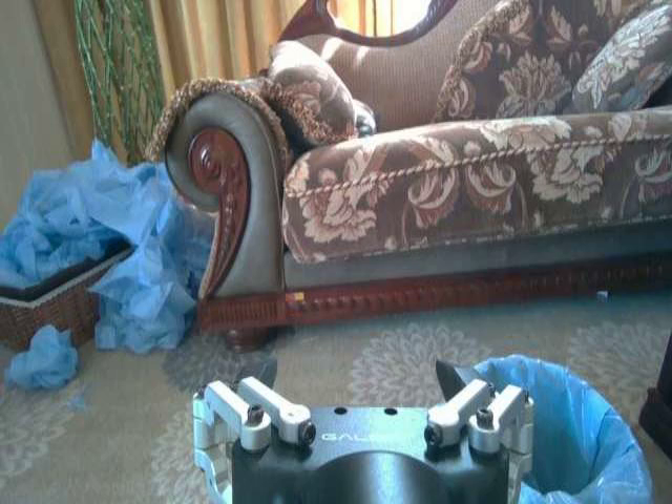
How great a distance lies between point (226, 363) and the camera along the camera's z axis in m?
1.07

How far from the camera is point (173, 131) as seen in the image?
880mm

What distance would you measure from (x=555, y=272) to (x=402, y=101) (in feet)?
2.99

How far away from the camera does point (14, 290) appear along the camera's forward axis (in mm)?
1076

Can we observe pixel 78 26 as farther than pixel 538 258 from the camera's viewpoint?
Yes

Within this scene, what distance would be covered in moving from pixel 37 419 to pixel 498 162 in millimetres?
1349

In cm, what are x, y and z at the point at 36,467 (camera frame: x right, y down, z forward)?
(-72.9, 38.2, 81.2)

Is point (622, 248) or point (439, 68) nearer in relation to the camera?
point (622, 248)

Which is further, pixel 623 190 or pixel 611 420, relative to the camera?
pixel 623 190

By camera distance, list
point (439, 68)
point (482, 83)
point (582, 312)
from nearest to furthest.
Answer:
point (582, 312)
point (482, 83)
point (439, 68)

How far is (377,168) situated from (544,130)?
1.508ft

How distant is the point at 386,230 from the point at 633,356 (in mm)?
753

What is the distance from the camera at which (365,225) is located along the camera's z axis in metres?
0.90

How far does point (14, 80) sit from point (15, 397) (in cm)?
142.6

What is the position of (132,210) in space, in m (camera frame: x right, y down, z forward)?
(-0.756, -0.120, 1.232)

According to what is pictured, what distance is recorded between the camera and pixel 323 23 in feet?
5.53

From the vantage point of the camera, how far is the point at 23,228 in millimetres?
1175

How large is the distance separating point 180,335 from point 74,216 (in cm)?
50.0

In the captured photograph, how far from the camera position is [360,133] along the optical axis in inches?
51.41

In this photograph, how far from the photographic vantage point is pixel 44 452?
84.7 cm

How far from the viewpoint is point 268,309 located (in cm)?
103.7

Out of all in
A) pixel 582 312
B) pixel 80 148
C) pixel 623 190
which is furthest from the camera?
pixel 80 148

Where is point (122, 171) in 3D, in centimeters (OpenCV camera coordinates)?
(-87.3, -24.8, 135.4)
